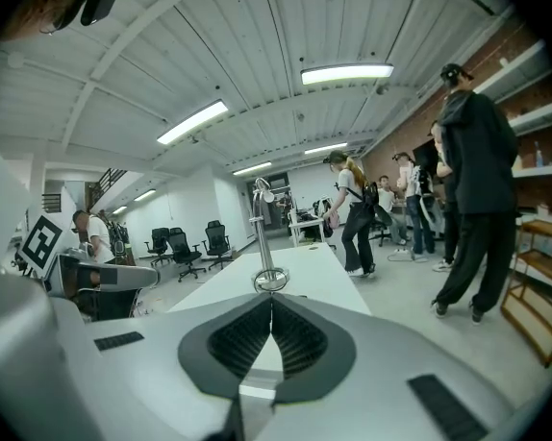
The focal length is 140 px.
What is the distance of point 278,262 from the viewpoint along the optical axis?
0.713m

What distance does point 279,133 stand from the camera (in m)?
3.124

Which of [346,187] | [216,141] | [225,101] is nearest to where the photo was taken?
[346,187]

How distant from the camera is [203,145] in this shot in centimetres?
283.1

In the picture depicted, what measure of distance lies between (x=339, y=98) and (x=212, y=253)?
3917 mm

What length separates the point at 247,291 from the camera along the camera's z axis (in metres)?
0.469

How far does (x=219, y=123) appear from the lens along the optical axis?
224.4 cm

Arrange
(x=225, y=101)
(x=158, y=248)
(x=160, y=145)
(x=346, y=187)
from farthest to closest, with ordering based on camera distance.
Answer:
(x=158, y=248) > (x=160, y=145) > (x=225, y=101) > (x=346, y=187)

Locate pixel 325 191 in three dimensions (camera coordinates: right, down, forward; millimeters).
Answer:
(1697, -991, 4813)

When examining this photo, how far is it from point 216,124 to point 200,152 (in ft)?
3.591

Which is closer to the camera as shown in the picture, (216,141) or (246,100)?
(246,100)

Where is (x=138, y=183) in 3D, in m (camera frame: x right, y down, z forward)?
(-4.087, -1.114, 3.254)

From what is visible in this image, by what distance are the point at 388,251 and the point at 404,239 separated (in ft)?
1.633

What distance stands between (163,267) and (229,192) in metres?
2.995

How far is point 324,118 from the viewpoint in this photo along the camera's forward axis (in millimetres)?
2758

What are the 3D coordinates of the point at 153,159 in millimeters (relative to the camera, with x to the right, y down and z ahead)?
(-2804, -1437, 2588)

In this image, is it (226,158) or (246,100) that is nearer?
(246,100)

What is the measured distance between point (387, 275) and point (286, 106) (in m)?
2.883

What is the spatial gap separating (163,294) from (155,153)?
2.890 meters

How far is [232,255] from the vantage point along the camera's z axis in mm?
3753

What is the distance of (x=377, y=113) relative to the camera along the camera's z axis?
8.320ft

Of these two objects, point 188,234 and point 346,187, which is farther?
point 188,234

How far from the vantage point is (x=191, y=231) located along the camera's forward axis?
12.610ft
